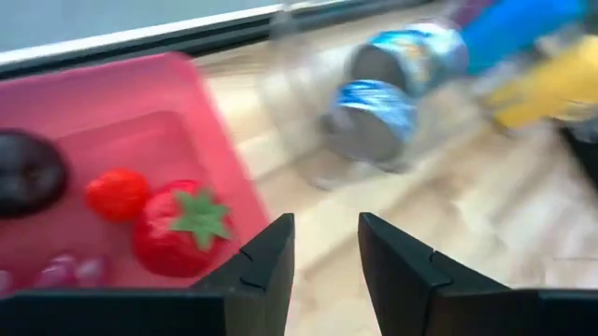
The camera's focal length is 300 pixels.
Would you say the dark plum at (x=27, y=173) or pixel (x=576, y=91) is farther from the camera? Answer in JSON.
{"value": "pixel (x=576, y=91)"}
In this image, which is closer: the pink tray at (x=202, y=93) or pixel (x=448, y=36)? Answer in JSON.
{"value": "pink tray at (x=202, y=93)"}
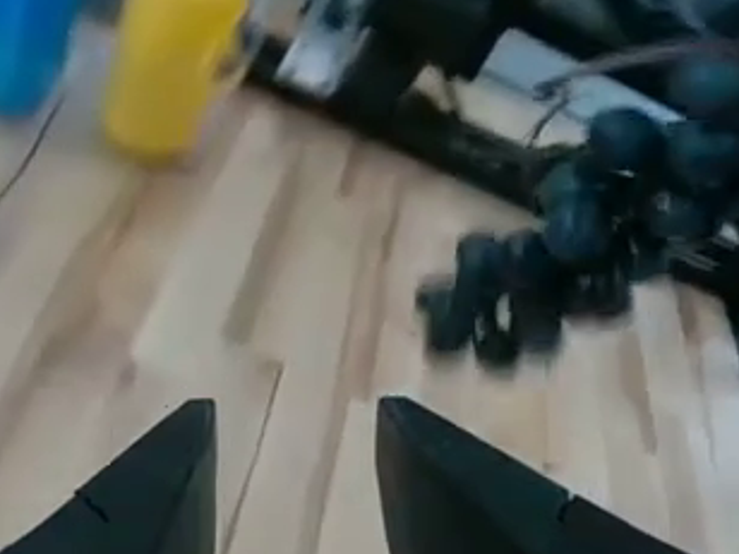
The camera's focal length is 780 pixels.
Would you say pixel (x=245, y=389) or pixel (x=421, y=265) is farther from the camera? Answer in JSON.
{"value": "pixel (x=421, y=265)"}
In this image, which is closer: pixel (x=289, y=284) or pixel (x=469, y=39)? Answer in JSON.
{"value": "pixel (x=289, y=284)"}
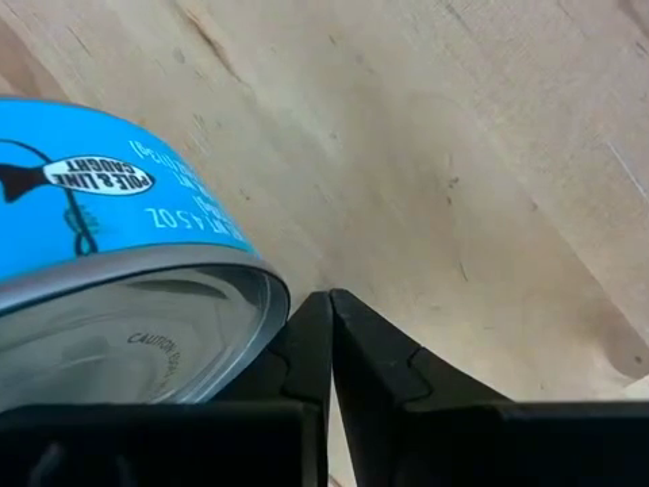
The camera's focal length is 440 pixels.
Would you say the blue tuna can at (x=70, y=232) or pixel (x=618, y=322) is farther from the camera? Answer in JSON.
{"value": "pixel (x=618, y=322)"}
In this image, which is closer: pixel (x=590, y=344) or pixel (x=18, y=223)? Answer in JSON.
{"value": "pixel (x=18, y=223)"}
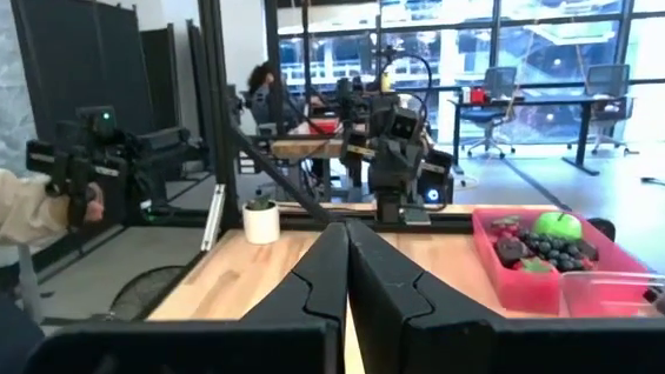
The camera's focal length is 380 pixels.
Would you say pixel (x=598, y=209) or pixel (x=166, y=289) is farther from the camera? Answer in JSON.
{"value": "pixel (x=598, y=209)"}
